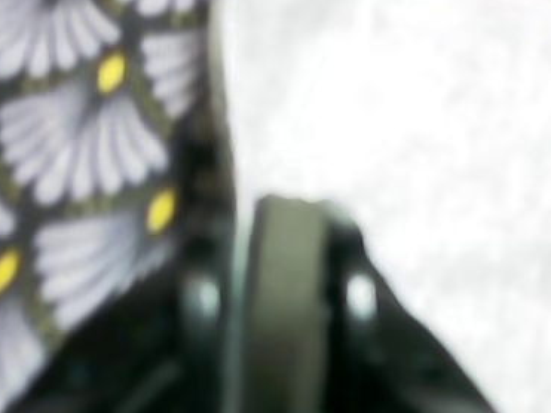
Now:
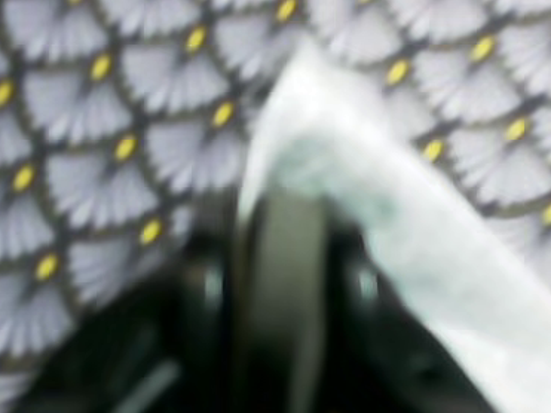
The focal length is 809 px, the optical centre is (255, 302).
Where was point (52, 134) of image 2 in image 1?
out of view
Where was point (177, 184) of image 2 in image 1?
out of view
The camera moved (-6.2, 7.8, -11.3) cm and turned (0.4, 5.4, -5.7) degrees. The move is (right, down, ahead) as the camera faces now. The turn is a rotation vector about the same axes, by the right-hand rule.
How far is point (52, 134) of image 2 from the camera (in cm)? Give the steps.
Match in image 1: out of view, so can't triangulate
Depth by eye ≈ 22.7 cm
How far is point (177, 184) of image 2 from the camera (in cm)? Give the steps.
Match in image 1: out of view, so can't triangulate
Depth by eye ≈ 22.2 cm
